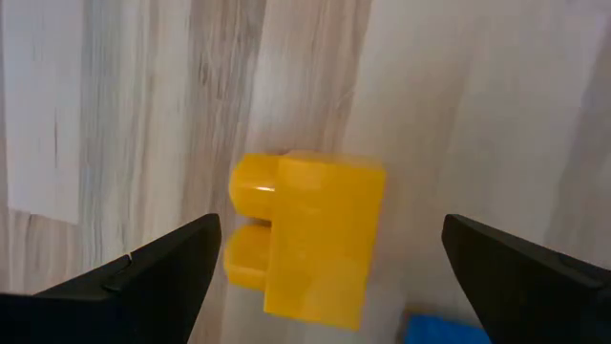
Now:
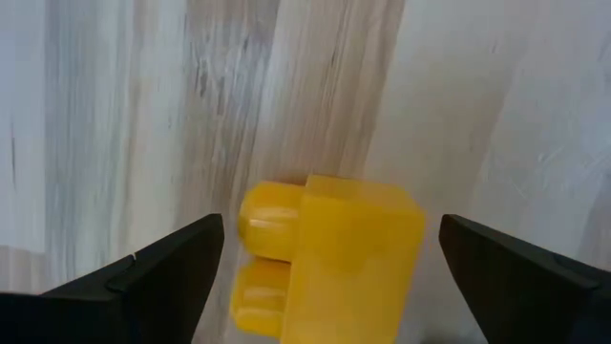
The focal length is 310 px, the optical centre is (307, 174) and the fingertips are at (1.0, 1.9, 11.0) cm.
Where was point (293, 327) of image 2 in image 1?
[275, 280]
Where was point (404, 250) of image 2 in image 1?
[368, 207]
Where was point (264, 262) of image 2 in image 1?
[250, 226]
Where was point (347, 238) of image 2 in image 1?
[317, 197]
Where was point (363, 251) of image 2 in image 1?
[332, 209]
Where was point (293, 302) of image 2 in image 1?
[274, 257]
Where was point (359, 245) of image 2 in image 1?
[329, 203]
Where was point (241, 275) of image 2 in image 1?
[233, 238]
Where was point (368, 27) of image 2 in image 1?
[342, 17]
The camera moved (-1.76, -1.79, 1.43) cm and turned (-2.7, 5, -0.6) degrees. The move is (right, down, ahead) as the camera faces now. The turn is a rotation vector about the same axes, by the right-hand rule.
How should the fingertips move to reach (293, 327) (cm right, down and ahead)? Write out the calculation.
Same point in image 1: (275, 280)
Lens distortion: small
Corrected for the turn = (275, 280) rotated by (2.7, -5, 0.6) degrees = (247, 265)
Parallax in y = 265 - 327 = -62 px
Pixels from centre = 265 - 174 = 91 px
Depth = (focal length * move down - pixels from centre * move ahead) / parallax = (310 * (-1.79) - 91 * 1.43) / (-62) = (-554.9 - 130.13) / (-62) = -685.03 / (-62) = 11.0 cm
Right of the camera = (x - centre x) * depth / focal length = (293 - 307) * 11.0 / 310 = -0.5 cm
Down from the camera = (y - centre y) * depth / focal length = (327 - 174) * 11.0 / 310 = 5.4 cm
Offset = (right, down, depth) - fingertips = (-0.5, 5.4, 11.0) - (1.0, 1.9, 11.0) = (-1.5, 3.5, 0.0) cm
Between the fingers? no
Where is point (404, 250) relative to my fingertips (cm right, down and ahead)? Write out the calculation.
Same point in image 1: (368, 207)
Lens distortion: small
Corrected for the turn = (368, 207) rotated by (2.7, -5, 0.6) degrees = (340, 192)
Parallax in x = 340 - 404 = -64 px
Pixels from centre = 340 - 307 = 33 px
Depth = (focal length * move right - pixels from centre * move ahead) / parallax = (310 * (-1.76) - 33 * 1.43) / (-64) = (-545.6 - 47.19) / (-64) = -592.79 / (-64) = 9.3 cm
Right of the camera = (x - centre x) * depth / focal length = (404 - 307) * 9.3 / 310 = 2.9 cm
Down from the camera = (y - centre y) * depth / focal length = (250 - 174) * 9.3 / 310 = 2.3 cm
Offset = (right, down, depth) - fingertips = (2.9, 2.3, 9.3) - (1.0, 1.9, 11.0) = (1.9, 0.4, -1.7) cm
Between the fingers? yes
